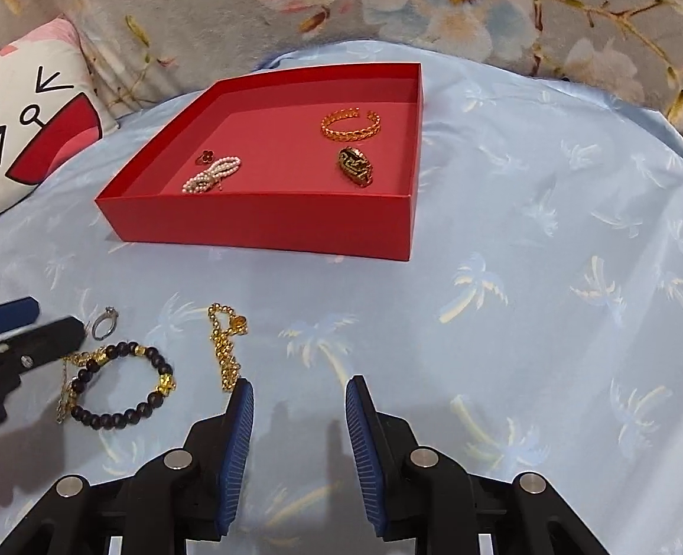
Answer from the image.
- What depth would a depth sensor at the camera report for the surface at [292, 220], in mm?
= 218
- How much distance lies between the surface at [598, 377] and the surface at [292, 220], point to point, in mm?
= 196
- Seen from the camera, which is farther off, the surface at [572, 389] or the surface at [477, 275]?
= surface at [477, 275]
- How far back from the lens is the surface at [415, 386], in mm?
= 163
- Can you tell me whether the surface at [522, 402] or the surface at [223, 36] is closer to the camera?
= surface at [522, 402]
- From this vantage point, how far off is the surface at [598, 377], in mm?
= 150
